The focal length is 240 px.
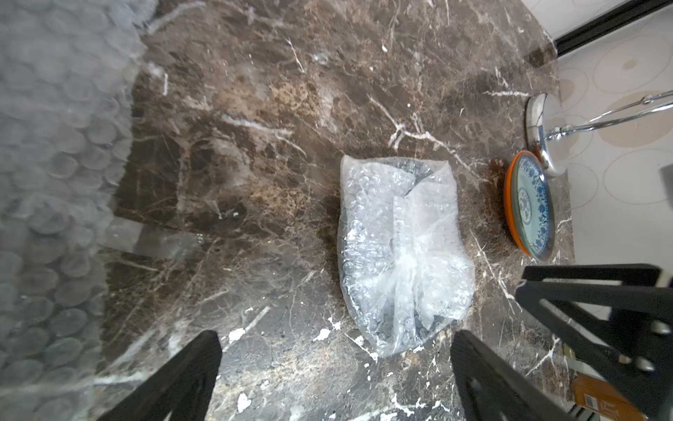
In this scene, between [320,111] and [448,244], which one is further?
[448,244]

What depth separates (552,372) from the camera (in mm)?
395

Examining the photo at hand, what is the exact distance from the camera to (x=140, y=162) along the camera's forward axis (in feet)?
0.42

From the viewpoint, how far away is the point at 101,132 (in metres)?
0.10

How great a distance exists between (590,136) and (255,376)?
31.12 inches

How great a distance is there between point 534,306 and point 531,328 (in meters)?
0.28

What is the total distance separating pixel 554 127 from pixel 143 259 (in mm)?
595

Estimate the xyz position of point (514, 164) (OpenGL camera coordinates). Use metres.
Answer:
(0.254, 0.061, -0.329)

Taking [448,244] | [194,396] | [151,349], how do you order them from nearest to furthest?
[194,396] < [151,349] < [448,244]

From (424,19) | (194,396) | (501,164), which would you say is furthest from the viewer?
(501,164)

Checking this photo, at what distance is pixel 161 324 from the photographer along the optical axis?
0.13 m

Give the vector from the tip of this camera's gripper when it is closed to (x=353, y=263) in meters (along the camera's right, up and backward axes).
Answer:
(0.015, 0.015, -0.075)

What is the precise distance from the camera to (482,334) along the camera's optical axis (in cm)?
29.1

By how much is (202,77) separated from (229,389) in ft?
0.59

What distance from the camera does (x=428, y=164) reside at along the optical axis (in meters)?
0.22

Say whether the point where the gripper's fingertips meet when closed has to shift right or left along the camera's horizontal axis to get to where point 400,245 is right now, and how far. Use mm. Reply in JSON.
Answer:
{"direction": "right", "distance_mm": 54}

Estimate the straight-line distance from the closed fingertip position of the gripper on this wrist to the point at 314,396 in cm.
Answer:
10.7

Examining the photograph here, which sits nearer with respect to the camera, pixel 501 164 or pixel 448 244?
pixel 448 244

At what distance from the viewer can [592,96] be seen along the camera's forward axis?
537mm

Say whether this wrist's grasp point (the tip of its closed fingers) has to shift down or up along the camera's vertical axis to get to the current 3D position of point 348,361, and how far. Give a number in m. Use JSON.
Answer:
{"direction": "down", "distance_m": 0.062}

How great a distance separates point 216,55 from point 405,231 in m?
0.18

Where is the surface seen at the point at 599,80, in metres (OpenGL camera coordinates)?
(0.601, 0.275, -0.530)

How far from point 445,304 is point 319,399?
124mm

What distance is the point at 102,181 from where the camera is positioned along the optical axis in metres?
0.10

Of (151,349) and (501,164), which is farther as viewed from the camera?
(501,164)

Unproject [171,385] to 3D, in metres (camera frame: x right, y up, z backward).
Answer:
(-0.047, -0.048, -0.068)

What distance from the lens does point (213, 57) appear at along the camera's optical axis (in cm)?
15.1
